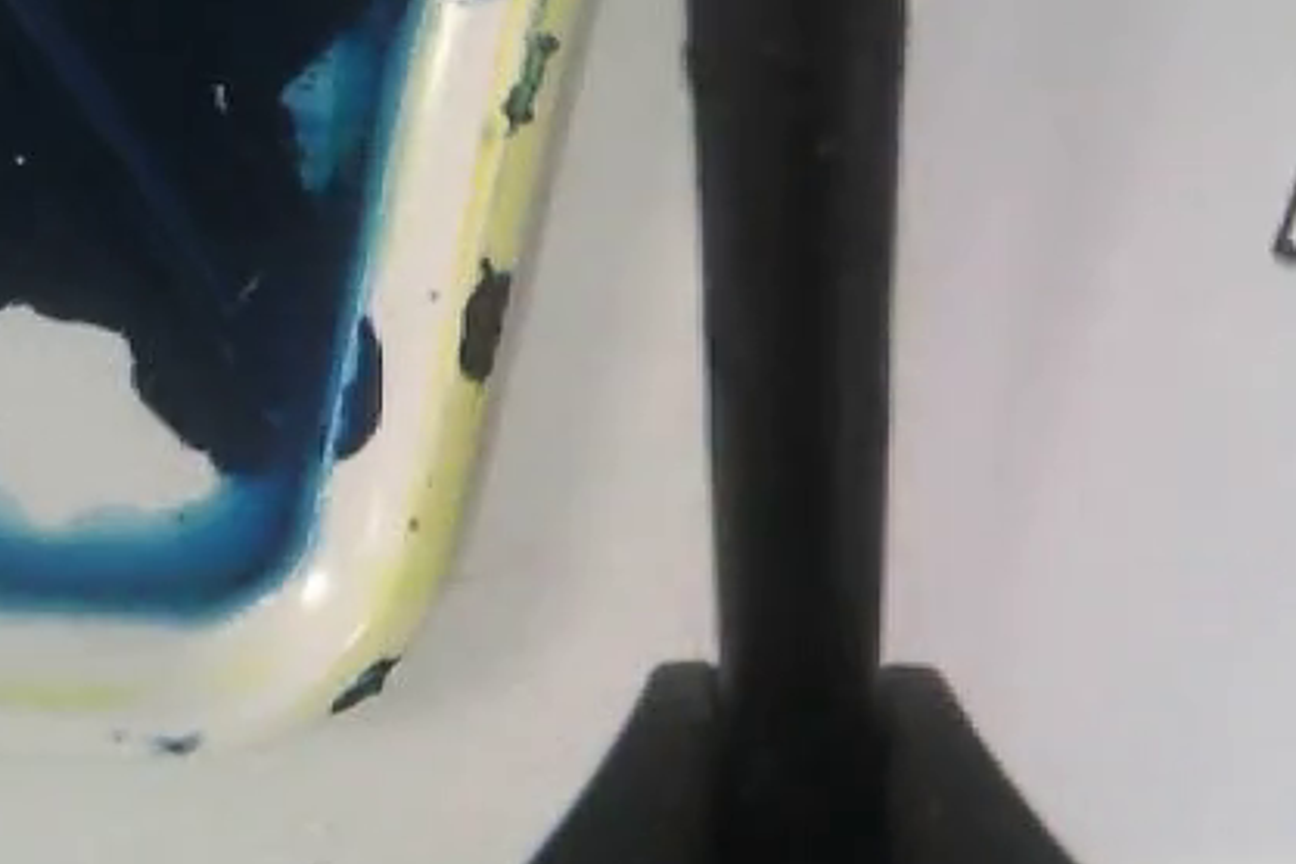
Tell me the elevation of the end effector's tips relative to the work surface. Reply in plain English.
The tips are 10.9 cm up.
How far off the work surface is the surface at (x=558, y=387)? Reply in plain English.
It's 0.0 cm up.
